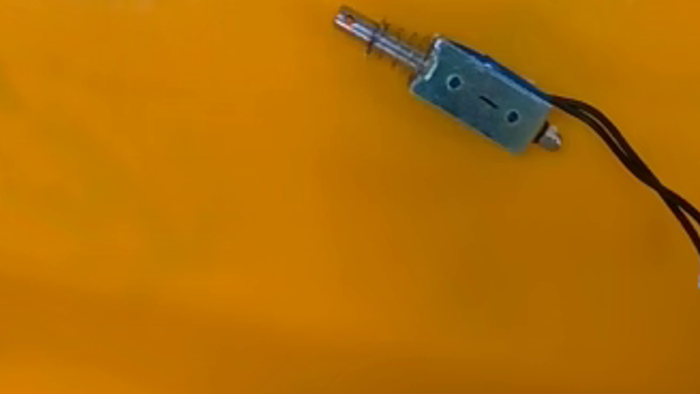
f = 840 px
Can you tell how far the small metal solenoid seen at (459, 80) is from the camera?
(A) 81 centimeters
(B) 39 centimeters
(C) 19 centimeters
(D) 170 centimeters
(C) 19 centimeters
